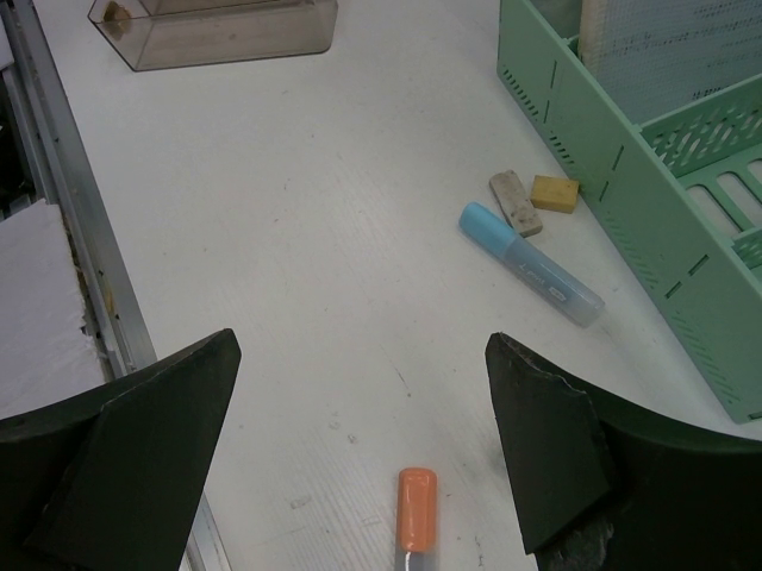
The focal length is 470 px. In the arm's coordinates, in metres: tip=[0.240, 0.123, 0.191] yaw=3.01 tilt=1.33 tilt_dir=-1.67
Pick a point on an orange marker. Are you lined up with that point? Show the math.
Orange marker: at (416, 494)
Where the gripper would land if lowered vertically: (414, 428)
Offset right in the image ≈ 0.001 m
Offset up in the image ≈ -0.040 m
Image right, in the arm's axes = (cos(yaw), sin(yaw)) = (cos(3.01), sin(3.01)) = (-0.991, 0.131)
Image up, in the arm's axes = (-sin(yaw), cos(yaw)) = (-0.131, -0.991)
Move = offset right × image right + offset up × image up = 0.001 × (-0.991, 0.131) + (-0.040) × (-0.131, -0.991) = (0.004, 0.040) m
Target = tip + move = (0.240, 0.123) + (0.004, 0.040) = (0.244, 0.163) m
Distance to move = √(0.004² + 0.040²) = 0.040 m
Lined up (within 0.02 m)? 0.040 ≥ 0.02, so no
